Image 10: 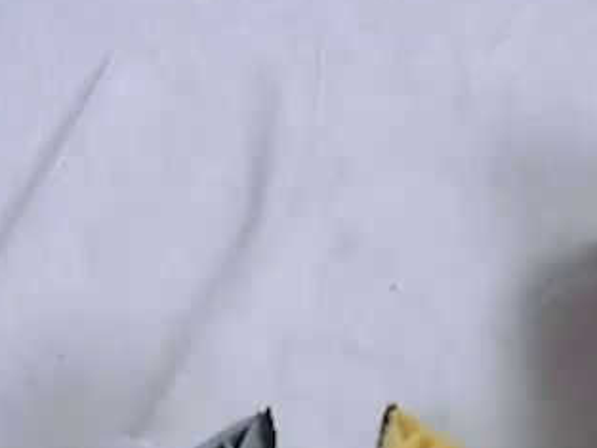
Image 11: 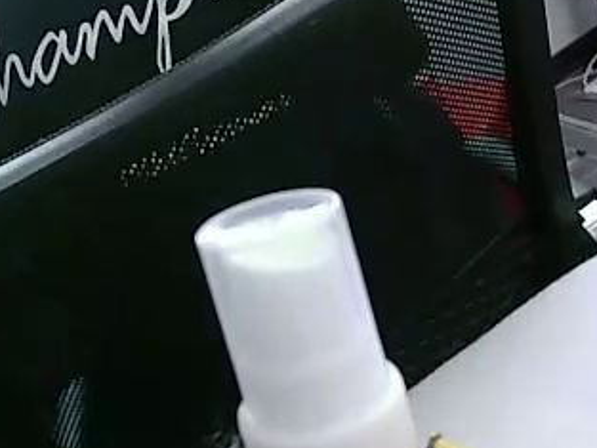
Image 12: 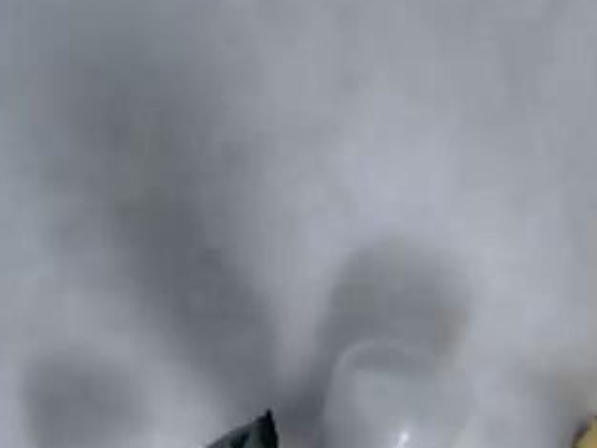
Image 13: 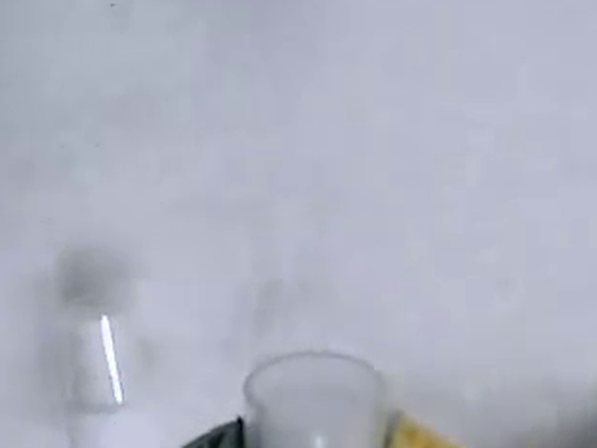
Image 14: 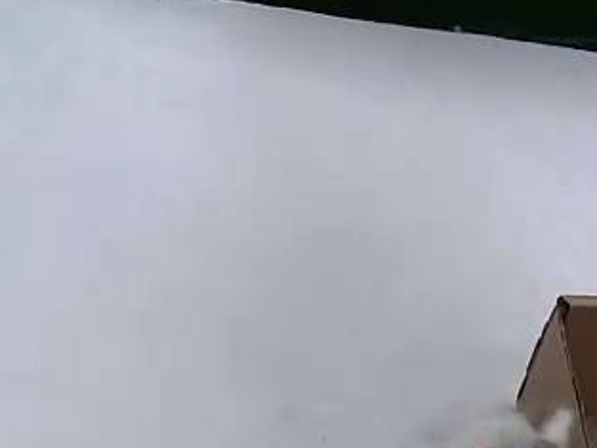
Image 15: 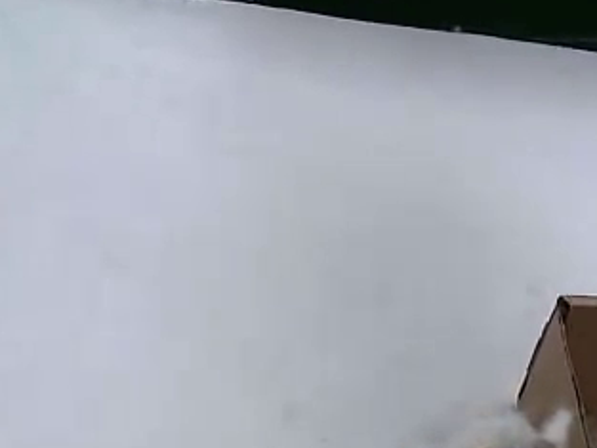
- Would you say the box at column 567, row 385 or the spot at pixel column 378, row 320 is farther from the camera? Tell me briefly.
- Farther: the spot at pixel column 378, row 320
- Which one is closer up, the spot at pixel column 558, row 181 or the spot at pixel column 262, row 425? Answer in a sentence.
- The spot at pixel column 262, row 425 is nearer.
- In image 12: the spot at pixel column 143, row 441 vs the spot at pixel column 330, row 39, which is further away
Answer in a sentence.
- The spot at pixel column 143, row 441 is the more distant one.
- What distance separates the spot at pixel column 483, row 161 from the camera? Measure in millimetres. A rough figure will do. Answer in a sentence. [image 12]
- I'd estimate 114 millimetres.
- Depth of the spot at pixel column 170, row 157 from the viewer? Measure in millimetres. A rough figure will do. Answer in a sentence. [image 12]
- It's roughly 118 millimetres from the lens.
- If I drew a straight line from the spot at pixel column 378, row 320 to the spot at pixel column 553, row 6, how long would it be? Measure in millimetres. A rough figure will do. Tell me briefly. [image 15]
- About 363 millimetres.
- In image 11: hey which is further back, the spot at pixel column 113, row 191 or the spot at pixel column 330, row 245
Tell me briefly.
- Looks like the spot at pixel column 113, row 191.
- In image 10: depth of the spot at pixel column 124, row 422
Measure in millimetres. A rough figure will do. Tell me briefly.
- Roughly 203 millimetres from the viewpoint.
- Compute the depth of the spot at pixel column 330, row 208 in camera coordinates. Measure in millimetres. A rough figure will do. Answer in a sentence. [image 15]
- It's about 344 millimetres away.
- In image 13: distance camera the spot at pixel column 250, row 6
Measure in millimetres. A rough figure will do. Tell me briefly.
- Approximately 197 millimetres.
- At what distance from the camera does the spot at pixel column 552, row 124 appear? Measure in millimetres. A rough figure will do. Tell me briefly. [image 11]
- Somewhere near 571 millimetres.
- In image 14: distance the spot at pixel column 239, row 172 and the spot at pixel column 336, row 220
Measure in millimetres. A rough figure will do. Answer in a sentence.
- I'd say 47 millimetres.
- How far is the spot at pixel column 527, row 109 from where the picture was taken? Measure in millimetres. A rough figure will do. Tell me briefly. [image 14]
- Close to 393 millimetres.
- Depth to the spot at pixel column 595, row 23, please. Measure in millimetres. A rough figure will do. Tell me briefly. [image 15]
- Estimated at 591 millimetres.
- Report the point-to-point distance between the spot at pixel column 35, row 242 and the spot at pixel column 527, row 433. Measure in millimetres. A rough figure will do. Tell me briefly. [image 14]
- About 186 millimetres, straight-line.
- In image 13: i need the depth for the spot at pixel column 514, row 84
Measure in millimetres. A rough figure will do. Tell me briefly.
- About 204 millimetres.
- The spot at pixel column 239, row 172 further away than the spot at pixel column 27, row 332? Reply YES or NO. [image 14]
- YES.
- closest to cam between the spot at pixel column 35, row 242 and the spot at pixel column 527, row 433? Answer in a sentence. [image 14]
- The spot at pixel column 527, row 433 is nearer.
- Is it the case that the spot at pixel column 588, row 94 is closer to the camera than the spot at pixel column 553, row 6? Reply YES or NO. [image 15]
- YES.
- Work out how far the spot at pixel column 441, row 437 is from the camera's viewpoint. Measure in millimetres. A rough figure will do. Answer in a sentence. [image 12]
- The depth is 126 millimetres.
